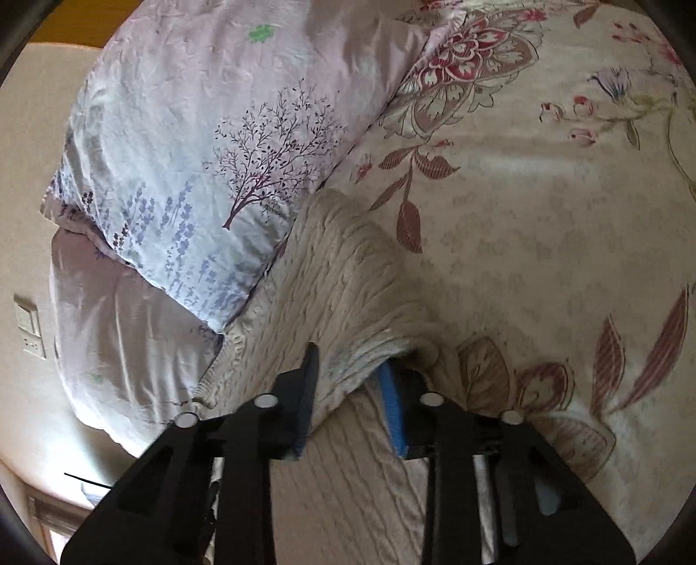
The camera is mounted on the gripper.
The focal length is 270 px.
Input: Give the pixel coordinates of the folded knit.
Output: (348, 304)
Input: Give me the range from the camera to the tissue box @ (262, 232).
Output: Tissue box not found.
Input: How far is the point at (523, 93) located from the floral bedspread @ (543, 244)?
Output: 4 inches.
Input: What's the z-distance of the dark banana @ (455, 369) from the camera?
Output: Not in frame.
